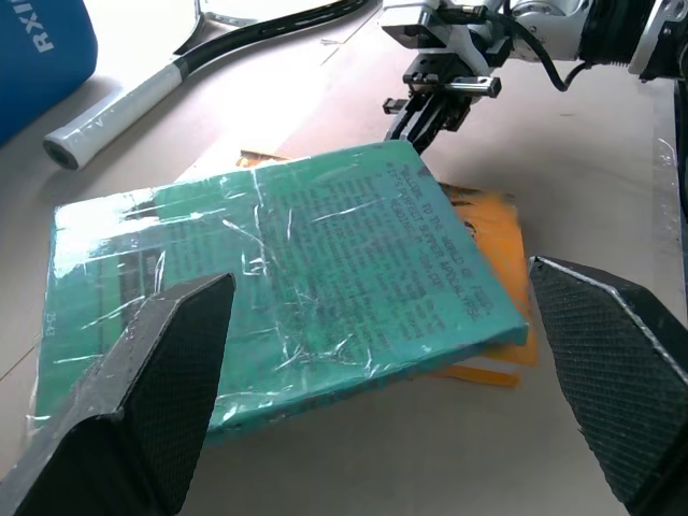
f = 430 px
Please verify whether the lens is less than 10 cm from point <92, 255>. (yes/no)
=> No.
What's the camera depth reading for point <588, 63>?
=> 31.8 cm.
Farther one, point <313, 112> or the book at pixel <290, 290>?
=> Point <313, 112>.
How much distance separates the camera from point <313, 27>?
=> 48.3 cm.
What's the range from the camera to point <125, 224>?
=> 20.2 cm.
